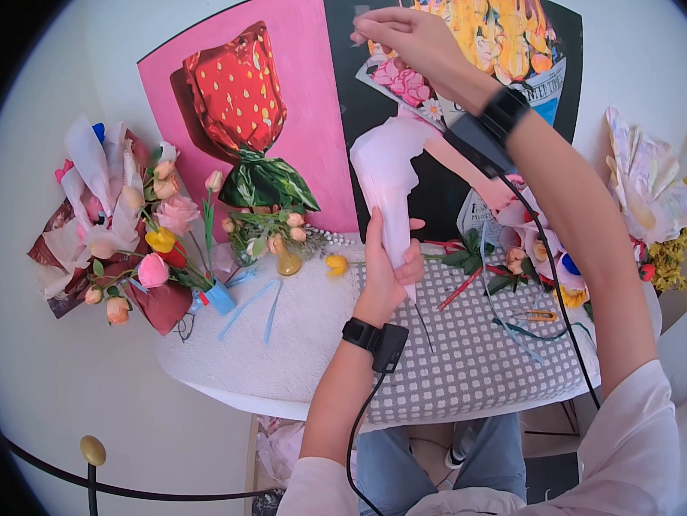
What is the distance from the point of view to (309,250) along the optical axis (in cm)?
56.0

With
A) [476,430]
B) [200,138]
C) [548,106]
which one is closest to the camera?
[548,106]

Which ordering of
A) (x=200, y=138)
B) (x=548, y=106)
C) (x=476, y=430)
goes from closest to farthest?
1. (x=548, y=106)
2. (x=200, y=138)
3. (x=476, y=430)

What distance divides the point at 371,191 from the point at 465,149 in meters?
0.17

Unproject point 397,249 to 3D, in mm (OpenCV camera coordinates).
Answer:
(79, -13, 382)

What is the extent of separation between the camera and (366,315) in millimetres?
367

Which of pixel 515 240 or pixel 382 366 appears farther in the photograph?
pixel 515 240

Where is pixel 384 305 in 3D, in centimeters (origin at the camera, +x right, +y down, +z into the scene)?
(5.9, 6.9, 37.3)

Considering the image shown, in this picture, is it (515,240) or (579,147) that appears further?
(515,240)

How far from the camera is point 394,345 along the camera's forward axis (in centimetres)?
33.2

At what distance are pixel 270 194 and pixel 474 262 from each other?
1.521ft

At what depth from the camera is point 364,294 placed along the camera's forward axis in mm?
376

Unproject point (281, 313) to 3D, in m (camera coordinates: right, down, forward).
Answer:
(-0.124, 0.109, 0.510)

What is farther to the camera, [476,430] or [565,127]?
[476,430]

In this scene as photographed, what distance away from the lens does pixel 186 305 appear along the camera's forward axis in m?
0.55

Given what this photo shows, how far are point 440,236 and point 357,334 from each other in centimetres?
30.0

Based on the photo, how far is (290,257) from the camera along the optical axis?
0.56 meters

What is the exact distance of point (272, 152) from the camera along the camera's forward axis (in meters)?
0.49

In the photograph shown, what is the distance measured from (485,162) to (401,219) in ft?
0.58

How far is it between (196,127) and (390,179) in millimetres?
430

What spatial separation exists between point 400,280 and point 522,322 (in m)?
0.25

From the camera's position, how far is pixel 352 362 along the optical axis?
34.8cm

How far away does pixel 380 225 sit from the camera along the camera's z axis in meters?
0.37
